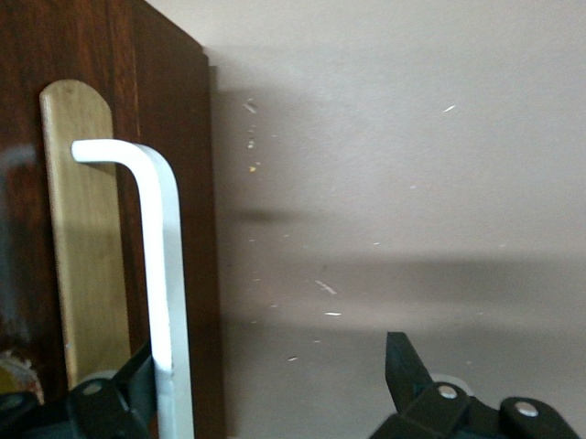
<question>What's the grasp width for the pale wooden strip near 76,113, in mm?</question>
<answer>27</answer>
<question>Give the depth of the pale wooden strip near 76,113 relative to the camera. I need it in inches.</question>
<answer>5.6</answer>
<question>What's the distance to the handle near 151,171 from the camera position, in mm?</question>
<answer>124</answer>
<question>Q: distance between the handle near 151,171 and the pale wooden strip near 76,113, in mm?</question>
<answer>50</answer>
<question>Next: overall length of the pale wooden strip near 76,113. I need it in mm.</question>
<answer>121</answer>
